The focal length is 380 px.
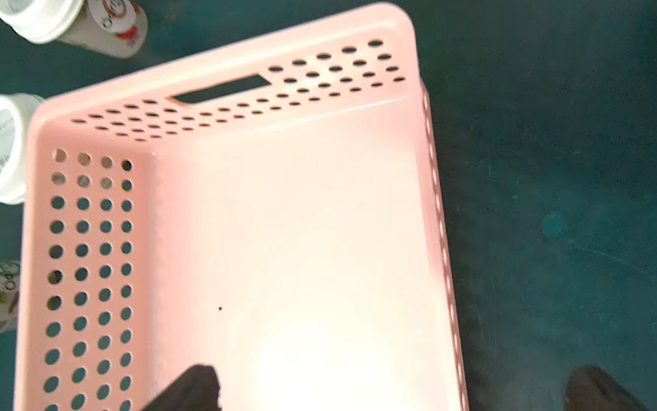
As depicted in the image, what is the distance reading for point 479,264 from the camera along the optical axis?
0.763ft

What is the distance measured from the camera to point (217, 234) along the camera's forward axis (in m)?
0.316

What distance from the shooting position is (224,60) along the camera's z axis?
0.223 metres

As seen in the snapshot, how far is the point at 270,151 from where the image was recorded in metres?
0.302

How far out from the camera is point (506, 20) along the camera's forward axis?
0.234 meters

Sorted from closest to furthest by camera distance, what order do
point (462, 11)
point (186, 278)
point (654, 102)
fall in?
1. point (654, 102)
2. point (462, 11)
3. point (186, 278)

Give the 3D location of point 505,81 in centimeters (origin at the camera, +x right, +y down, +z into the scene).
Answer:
(11.6, -7.5, 23.2)

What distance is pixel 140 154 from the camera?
339mm

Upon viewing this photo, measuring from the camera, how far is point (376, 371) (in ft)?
0.836

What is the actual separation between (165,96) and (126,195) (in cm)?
10.7

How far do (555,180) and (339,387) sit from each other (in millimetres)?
187

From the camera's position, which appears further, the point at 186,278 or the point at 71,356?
the point at 186,278

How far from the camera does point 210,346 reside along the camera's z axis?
0.311m

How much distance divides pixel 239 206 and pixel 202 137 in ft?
0.205

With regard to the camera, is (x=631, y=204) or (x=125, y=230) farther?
(x=125, y=230)

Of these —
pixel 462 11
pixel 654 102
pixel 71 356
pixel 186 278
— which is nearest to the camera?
pixel 654 102

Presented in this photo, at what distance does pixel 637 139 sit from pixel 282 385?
0.888 feet

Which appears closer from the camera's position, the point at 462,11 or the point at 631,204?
the point at 631,204

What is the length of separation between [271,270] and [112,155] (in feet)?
0.486

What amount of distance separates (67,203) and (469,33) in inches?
11.45

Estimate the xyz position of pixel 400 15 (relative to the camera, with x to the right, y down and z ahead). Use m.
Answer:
(0.037, -0.090, 0.184)

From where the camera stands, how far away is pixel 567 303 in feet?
0.690

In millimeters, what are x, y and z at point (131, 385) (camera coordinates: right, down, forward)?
(-142, 122, 320)
